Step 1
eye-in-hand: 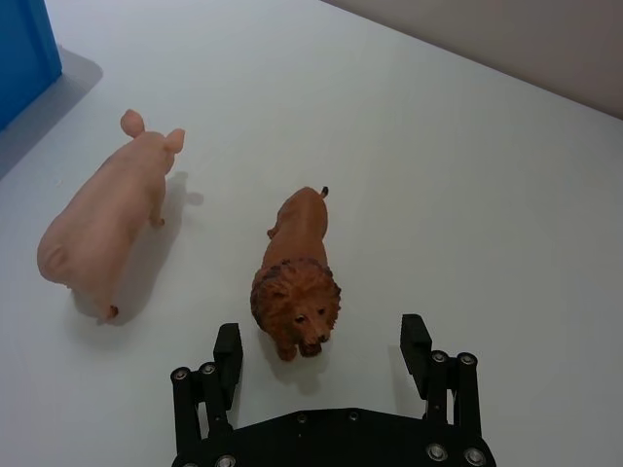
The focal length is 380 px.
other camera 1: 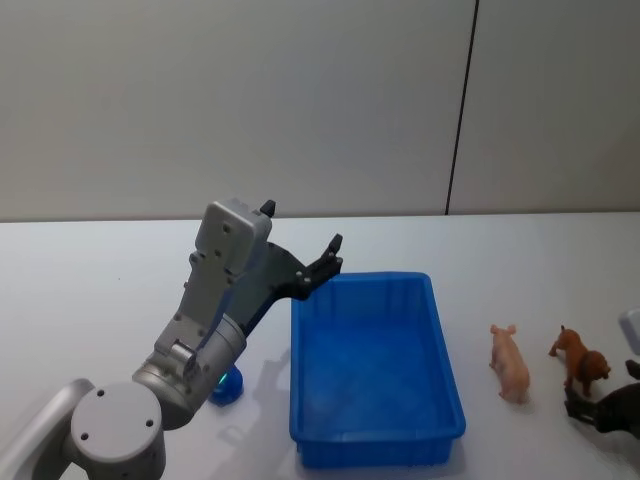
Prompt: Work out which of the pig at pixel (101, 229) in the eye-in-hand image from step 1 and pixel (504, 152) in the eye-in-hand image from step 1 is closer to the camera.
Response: the pig at pixel (101, 229) in the eye-in-hand image from step 1

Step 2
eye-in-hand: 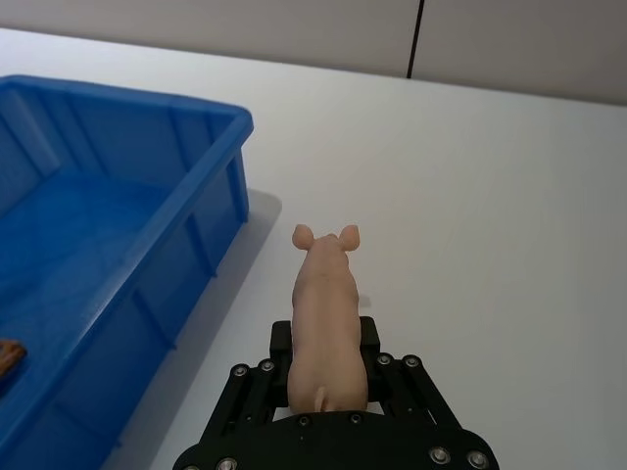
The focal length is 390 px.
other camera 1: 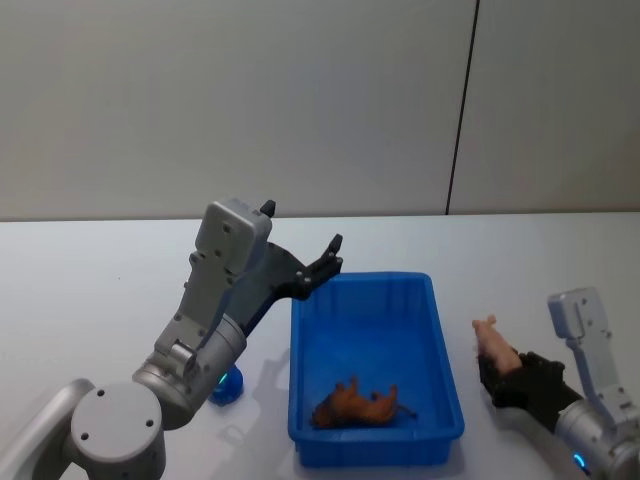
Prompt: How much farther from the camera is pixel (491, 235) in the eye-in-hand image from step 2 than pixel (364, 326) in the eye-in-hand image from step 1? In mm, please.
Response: 49 mm

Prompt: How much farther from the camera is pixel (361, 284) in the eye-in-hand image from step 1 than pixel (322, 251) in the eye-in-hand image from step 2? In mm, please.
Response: 40 mm

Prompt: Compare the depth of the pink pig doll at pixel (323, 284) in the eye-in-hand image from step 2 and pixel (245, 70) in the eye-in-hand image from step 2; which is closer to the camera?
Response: the pink pig doll at pixel (323, 284) in the eye-in-hand image from step 2

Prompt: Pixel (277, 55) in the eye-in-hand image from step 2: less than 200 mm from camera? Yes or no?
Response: no

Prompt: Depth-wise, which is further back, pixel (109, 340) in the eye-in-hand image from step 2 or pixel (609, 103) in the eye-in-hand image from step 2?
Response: pixel (609, 103) in the eye-in-hand image from step 2

